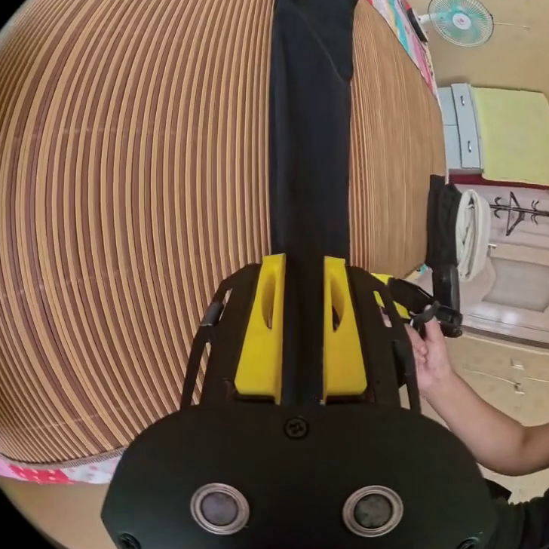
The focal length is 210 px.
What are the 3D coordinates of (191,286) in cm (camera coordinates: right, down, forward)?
(-7.8, 1.2, 19.5)

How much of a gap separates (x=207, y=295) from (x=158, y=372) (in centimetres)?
9.3

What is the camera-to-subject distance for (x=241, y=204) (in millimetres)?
212

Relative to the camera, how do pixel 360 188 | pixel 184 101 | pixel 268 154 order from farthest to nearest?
pixel 360 188 → pixel 268 154 → pixel 184 101

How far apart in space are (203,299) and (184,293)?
0.067ft

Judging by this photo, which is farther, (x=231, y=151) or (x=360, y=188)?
(x=360, y=188)

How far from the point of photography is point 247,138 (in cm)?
20.0

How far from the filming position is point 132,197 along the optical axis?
148 millimetres

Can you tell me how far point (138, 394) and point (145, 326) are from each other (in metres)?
0.074

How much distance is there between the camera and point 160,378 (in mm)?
184

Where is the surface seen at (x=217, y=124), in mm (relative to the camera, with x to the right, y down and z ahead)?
(-62, -147, 177)

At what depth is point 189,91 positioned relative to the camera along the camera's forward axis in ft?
0.490

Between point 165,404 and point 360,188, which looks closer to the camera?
point 165,404

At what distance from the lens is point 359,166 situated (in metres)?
0.320

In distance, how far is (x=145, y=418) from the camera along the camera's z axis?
0.174 metres

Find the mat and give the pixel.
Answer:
(107, 194)

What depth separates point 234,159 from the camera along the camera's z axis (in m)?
0.198

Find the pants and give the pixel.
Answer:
(311, 118)
